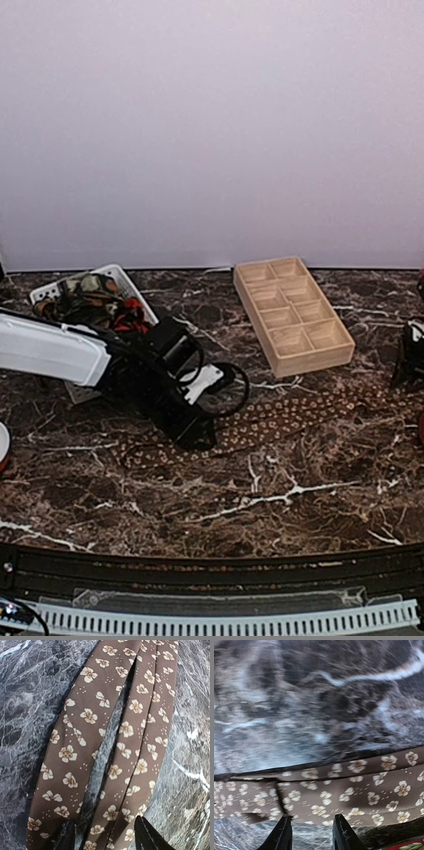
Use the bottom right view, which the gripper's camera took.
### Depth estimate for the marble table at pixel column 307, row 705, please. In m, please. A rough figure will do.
~0.09 meters

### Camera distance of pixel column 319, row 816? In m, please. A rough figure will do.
~0.11 meters

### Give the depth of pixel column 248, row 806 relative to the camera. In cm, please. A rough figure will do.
~13 centimeters

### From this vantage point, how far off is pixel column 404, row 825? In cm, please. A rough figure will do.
~11 centimeters

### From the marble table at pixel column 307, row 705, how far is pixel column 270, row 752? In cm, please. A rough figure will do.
~5 centimeters

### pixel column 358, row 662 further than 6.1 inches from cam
No

